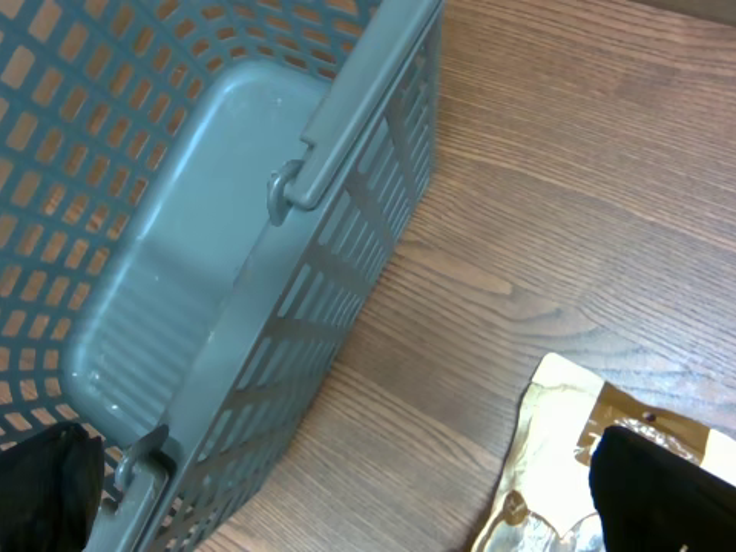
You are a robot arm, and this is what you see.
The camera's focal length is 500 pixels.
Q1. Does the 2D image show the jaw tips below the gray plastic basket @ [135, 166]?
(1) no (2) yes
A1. (2)

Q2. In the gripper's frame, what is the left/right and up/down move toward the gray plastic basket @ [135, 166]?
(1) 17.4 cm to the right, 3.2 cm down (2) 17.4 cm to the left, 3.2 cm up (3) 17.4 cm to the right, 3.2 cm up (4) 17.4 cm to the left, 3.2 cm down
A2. (4)

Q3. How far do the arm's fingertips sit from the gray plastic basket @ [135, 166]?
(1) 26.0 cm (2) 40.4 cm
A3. (2)

